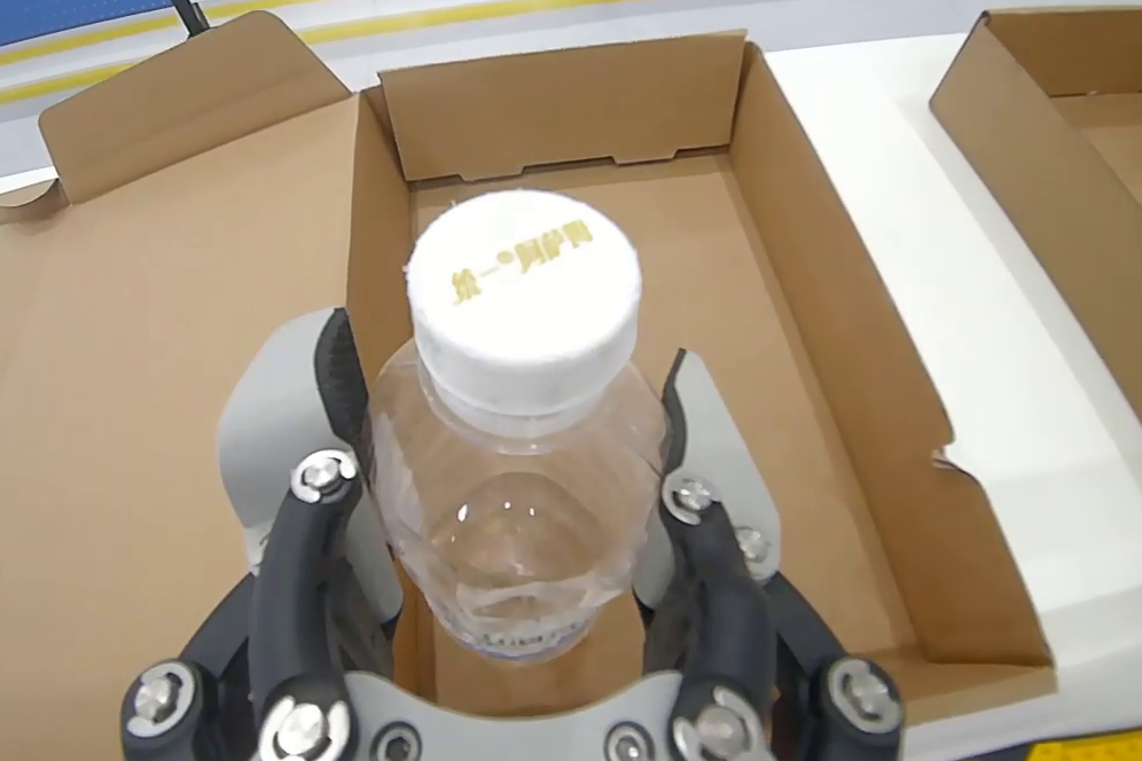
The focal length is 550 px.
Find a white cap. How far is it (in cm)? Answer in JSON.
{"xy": [522, 284], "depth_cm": 8.2}
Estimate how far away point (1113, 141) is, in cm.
33.4
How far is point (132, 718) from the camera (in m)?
0.068
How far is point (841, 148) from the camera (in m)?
0.346
